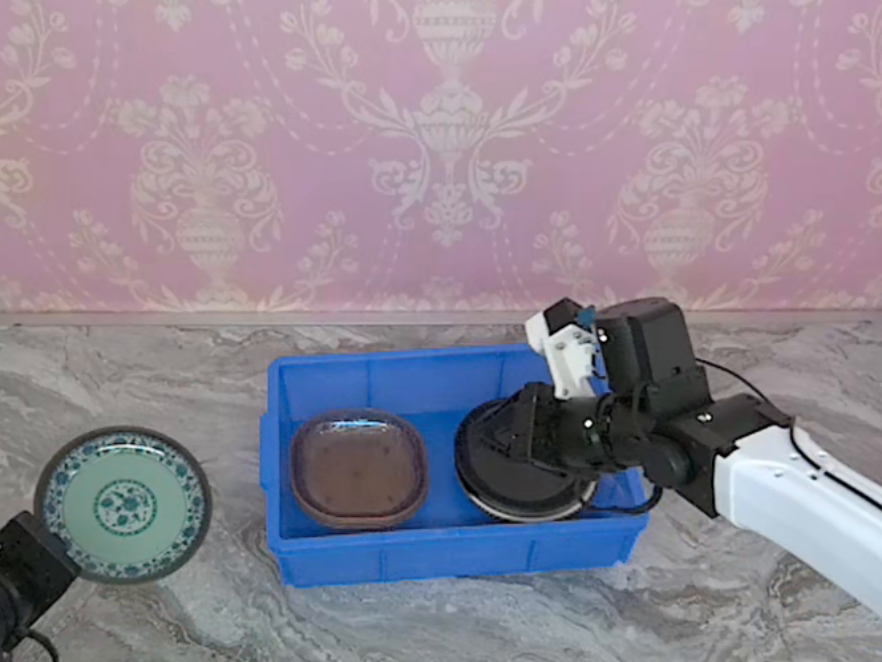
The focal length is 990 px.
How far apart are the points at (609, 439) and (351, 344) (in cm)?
50.3
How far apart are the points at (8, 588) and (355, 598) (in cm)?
37.8
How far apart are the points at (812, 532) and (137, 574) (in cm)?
54.2
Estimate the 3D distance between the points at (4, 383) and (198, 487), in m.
0.419
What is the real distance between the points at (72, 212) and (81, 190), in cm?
4.4
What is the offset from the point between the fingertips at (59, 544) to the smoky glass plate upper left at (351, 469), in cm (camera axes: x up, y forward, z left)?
5.1, 21.5, -24.1
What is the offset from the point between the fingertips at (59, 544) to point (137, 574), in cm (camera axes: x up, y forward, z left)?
-2.7, 0.6, -6.5
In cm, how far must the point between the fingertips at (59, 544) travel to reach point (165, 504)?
9.9
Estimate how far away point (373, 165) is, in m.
1.101
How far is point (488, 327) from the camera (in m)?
1.234
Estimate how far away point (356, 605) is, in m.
0.990
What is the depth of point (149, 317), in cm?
127.0
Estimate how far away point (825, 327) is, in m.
1.234
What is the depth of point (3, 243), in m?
1.186
